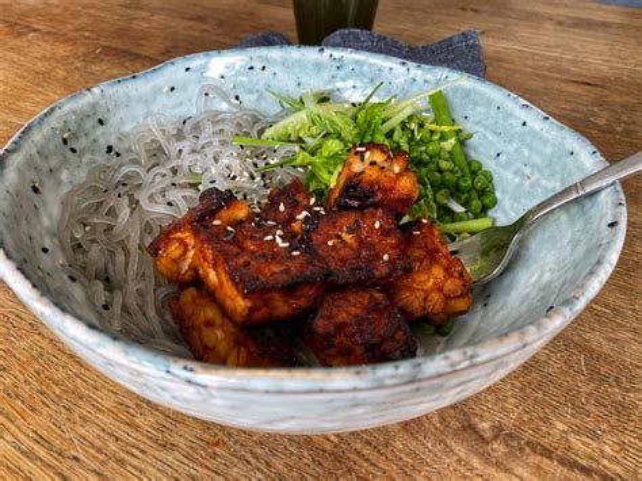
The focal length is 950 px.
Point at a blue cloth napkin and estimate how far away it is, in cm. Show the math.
Pixel: (386, 45)
Opposite edges: (240, 42), (481, 56)
Apparent span = √((481 − 240)² + (56 − 42)²) = 241 px
Physical span ≈ 14.0 cm
Depth = focal length × physical span ÷ apparent span = 950 × 14.0 ÷ 241 = 55.2 cm
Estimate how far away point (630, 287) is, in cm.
43.9
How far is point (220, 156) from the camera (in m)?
0.456
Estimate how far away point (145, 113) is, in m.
0.456
